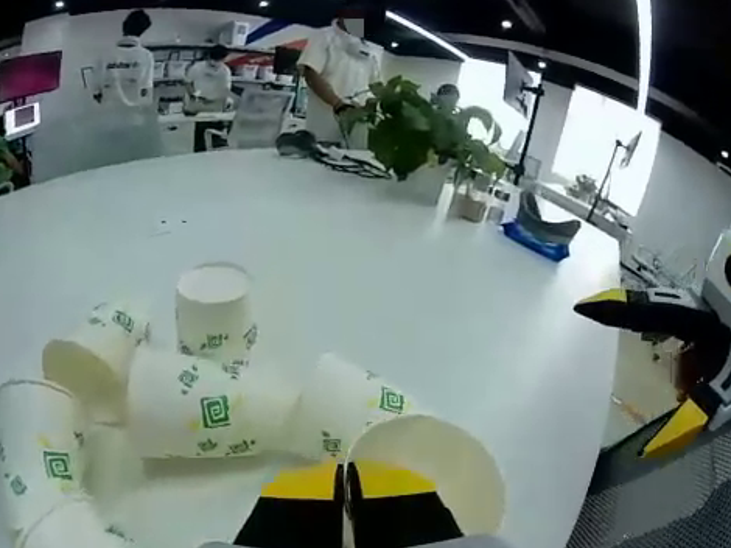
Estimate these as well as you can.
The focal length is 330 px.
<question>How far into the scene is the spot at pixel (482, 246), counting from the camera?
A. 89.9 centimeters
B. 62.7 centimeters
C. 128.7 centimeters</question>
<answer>B</answer>
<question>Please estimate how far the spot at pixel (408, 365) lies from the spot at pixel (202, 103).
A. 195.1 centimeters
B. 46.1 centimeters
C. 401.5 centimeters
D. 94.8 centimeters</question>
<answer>C</answer>
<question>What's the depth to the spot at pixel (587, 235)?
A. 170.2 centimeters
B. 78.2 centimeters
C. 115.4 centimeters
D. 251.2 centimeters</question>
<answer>C</answer>
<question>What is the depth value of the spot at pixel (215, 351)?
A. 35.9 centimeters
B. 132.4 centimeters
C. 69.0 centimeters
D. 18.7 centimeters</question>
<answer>D</answer>
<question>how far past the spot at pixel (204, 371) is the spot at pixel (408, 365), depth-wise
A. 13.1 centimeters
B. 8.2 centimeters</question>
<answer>A</answer>
